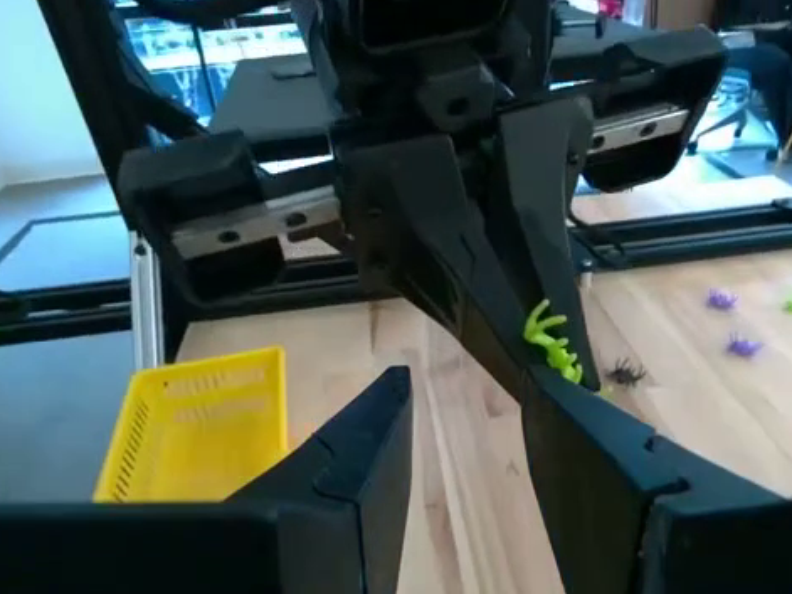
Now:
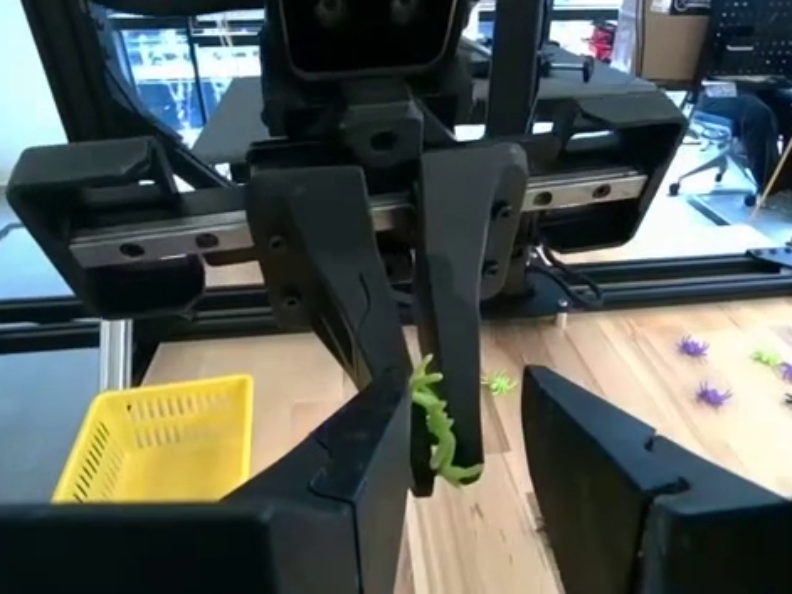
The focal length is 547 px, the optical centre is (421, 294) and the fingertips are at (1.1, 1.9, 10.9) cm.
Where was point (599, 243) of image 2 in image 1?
[644, 177]
